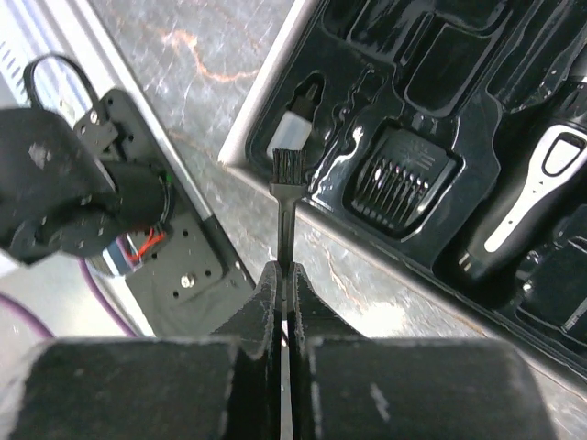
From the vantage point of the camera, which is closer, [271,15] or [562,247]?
[562,247]

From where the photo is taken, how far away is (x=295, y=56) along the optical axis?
22.2cm

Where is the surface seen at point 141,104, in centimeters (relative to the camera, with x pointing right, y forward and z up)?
(-13.7, 32.6, 10.7)

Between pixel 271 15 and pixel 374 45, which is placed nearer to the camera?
pixel 374 45

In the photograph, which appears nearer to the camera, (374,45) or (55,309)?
(374,45)

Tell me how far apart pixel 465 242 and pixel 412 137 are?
71mm

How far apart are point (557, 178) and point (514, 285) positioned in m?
0.063

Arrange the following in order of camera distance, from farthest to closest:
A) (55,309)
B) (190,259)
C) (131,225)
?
(55,309)
(190,259)
(131,225)

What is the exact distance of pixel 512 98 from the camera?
0.646ft

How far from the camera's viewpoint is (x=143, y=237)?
0.321 metres

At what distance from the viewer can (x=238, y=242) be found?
1.012ft

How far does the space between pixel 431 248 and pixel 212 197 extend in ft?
0.610

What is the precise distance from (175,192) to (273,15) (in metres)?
0.165

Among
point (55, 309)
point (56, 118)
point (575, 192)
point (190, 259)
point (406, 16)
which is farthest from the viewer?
point (55, 309)

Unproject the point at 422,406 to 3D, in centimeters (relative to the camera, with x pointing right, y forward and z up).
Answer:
(1.1, 3.0, -1.6)

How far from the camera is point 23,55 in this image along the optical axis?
1.195 feet

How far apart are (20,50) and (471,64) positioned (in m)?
0.423

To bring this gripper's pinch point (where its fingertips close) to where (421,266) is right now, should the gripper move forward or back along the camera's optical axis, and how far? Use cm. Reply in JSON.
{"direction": "forward", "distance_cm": 6.1}

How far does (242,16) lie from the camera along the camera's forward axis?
0.946ft

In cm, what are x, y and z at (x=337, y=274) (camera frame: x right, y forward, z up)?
(3.6, 28.3, -4.2)

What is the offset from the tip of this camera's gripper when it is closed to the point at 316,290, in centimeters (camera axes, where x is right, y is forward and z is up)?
(2.2, 14.1, -3.5)

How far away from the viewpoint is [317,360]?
0.131ft

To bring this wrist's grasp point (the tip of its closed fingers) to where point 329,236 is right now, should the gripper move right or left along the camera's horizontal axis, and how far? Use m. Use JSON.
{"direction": "right", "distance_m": 0.026}

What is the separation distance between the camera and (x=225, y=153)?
9.32 inches

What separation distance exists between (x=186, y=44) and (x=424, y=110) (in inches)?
8.16

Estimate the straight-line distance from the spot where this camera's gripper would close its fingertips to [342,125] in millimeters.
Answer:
112

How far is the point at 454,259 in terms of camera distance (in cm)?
21.4
